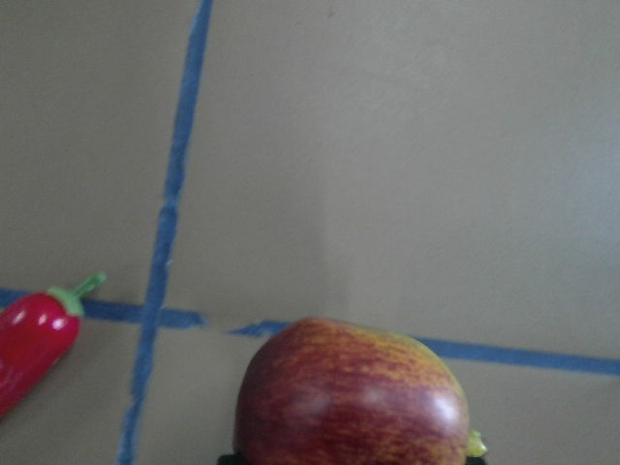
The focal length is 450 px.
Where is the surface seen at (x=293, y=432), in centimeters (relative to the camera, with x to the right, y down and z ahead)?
(-0.6, 7.0, 15.5)

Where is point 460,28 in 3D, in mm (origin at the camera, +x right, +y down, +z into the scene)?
(95, -129, 284)

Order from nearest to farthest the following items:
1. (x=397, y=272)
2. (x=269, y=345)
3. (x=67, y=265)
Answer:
1. (x=269, y=345)
2. (x=67, y=265)
3. (x=397, y=272)

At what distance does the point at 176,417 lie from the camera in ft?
0.771

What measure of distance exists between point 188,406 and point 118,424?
0.117 feet

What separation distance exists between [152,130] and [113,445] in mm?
167

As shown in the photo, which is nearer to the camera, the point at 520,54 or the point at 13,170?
the point at 13,170

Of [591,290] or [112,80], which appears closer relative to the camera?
[112,80]

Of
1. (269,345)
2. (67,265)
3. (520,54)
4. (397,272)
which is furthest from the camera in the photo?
(520,54)

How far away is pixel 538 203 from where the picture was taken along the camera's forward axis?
0.281m

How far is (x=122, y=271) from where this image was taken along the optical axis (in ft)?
0.781

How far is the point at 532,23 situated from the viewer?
11.52 inches

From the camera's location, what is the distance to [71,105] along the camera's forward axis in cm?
24.2

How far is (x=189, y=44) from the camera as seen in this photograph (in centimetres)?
25.5

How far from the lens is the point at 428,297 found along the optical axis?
26.4 cm

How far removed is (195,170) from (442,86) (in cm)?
15.9

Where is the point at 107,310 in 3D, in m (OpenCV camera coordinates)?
(-0.107, 0.042, 0.235)

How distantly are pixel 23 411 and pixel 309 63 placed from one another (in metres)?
0.242

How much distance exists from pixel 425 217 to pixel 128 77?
0.188 meters

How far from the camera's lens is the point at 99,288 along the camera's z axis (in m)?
0.235

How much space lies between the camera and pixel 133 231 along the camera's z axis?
24.1 cm

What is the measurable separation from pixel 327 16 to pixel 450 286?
0.584 feet

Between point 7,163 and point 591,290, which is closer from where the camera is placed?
point 7,163
